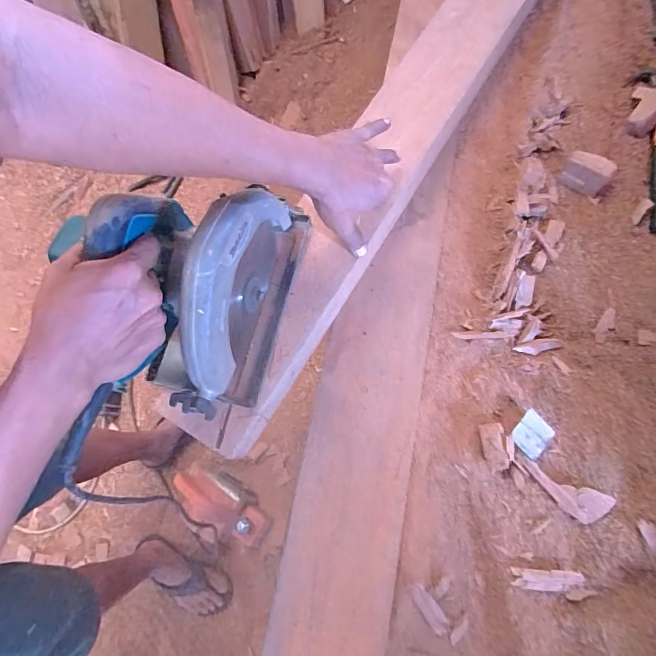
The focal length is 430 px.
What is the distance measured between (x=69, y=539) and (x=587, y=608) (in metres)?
1.289

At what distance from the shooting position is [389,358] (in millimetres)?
545

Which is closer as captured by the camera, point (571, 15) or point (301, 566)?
point (301, 566)

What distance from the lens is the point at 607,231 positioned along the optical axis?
23.25 inches

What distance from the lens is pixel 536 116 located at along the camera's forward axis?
0.640 meters

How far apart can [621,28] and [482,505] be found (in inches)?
31.04

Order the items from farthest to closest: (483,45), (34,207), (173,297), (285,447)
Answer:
(34,207)
(285,447)
(483,45)
(173,297)

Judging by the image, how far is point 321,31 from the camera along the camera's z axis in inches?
68.60

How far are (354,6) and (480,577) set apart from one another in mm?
2177

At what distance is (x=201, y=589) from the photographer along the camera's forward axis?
3.568ft

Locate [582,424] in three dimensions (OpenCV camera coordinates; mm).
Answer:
(300, 113, 512)

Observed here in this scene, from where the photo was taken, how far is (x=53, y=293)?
31.1 cm

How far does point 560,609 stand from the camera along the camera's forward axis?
0.466m

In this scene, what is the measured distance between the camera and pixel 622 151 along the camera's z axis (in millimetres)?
622

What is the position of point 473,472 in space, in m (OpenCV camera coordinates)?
(0.165, 0.164, 0.493)

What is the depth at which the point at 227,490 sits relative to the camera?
109.2 centimetres

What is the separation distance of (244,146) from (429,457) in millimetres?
379

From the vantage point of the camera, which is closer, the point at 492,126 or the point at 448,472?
the point at 448,472

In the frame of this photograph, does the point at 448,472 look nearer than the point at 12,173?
Yes

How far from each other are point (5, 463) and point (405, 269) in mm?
459

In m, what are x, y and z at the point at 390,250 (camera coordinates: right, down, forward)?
(0.084, -0.105, 0.587)

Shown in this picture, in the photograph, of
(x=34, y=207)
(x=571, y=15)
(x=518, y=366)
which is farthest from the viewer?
(x=34, y=207)

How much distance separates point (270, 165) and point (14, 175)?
76.90 inches
